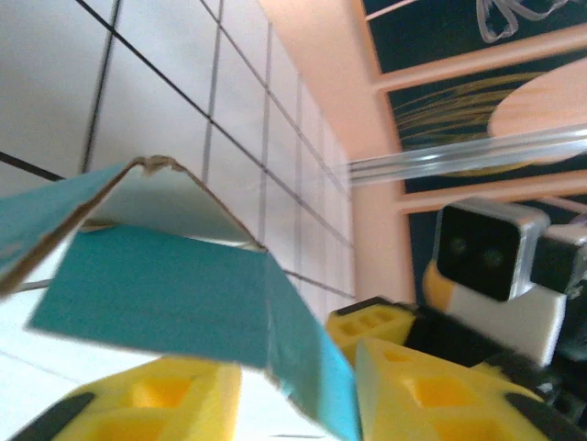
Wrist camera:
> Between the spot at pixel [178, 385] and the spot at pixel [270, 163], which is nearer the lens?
spot at pixel [178, 385]
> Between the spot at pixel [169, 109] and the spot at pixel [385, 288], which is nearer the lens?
spot at pixel [169, 109]
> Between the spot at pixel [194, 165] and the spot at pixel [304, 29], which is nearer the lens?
spot at pixel [194, 165]
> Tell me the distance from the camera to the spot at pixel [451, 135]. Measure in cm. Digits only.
69.1
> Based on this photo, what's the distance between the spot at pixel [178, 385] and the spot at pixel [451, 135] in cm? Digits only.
72.9
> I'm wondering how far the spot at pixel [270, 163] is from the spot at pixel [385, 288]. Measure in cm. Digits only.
43.5
